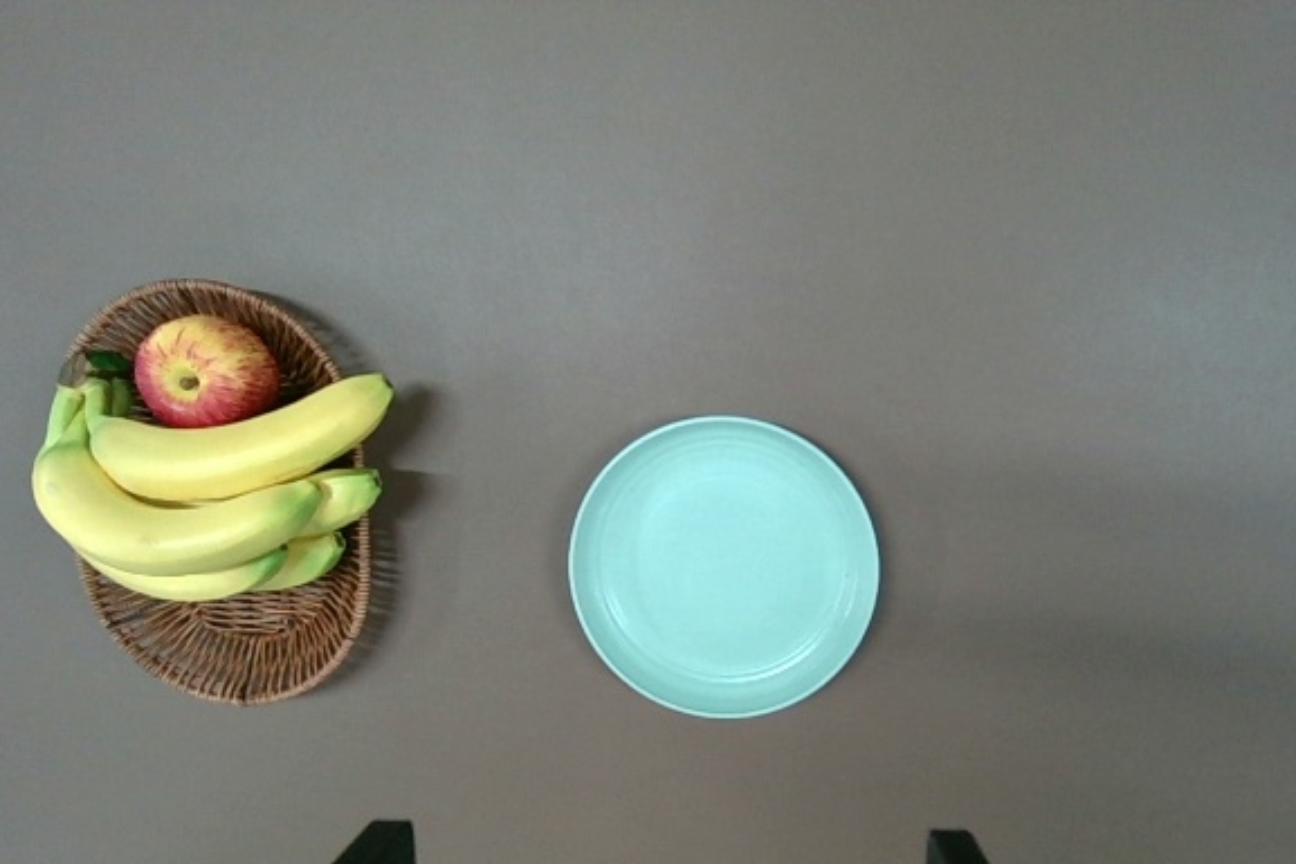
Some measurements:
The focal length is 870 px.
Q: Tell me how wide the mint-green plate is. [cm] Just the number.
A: 20.1
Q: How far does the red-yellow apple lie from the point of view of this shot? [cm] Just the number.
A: 50.5
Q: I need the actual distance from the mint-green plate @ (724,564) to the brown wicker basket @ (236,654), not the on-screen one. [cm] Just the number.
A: 34.8
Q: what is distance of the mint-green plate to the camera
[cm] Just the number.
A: 57.8
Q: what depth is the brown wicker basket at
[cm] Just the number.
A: 60.5
